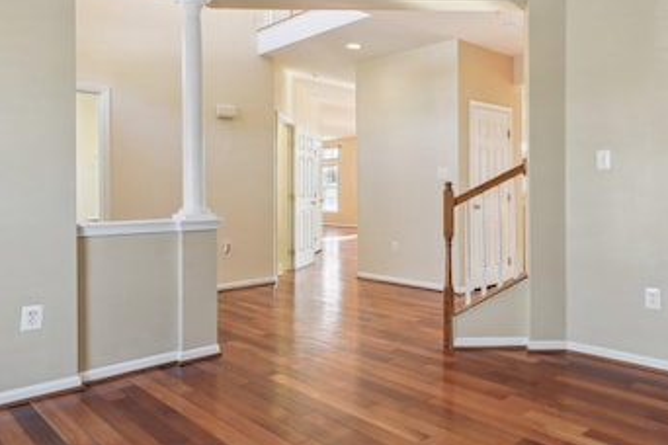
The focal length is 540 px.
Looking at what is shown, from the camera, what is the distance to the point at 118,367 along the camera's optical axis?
3.45m

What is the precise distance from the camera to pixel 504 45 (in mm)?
5465

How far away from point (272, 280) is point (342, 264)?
1598 millimetres

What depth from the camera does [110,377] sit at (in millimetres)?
3421

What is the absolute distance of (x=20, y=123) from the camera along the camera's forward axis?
3029mm

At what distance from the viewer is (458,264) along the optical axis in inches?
222

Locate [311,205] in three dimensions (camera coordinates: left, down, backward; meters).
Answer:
(0.27, -0.27, -8.35)

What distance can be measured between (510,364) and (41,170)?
279 cm

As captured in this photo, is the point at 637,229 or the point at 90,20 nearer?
the point at 637,229

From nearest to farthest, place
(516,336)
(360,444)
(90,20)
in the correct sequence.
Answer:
(360,444) → (516,336) → (90,20)

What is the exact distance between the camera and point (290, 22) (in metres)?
5.57

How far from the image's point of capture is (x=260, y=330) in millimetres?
4292

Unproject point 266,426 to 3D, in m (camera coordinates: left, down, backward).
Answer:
(0.27, 0.90, -2.61)

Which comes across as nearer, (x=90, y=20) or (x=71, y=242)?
(x=71, y=242)

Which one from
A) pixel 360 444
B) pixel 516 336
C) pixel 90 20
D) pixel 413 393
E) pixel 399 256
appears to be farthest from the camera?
pixel 399 256

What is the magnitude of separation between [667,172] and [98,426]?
3162 mm

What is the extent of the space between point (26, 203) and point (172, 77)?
8.94 ft

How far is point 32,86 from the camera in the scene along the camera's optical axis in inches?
120

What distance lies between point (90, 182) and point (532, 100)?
5.52 m

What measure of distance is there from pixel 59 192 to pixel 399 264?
11.9 feet

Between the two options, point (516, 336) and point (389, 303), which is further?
point (389, 303)

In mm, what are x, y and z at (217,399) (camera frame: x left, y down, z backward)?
(548, 880, -2997)

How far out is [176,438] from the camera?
258 centimetres
